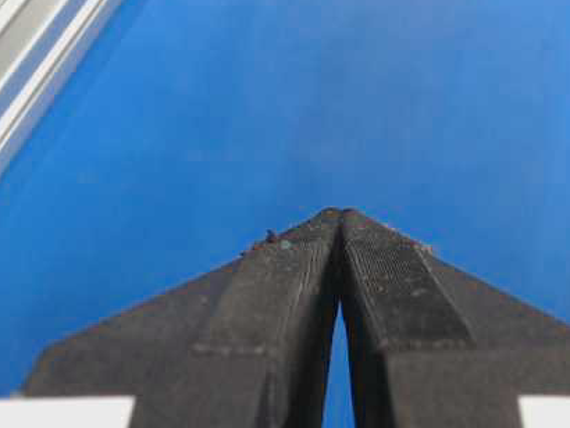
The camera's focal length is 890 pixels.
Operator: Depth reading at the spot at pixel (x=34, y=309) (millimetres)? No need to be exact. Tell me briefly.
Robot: That's 260 mm.
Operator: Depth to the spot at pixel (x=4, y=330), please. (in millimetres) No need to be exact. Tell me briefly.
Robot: 256 mm from the camera.
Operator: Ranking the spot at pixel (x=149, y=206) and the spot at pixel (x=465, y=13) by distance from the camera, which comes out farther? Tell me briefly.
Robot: The spot at pixel (x=465, y=13) is deeper.
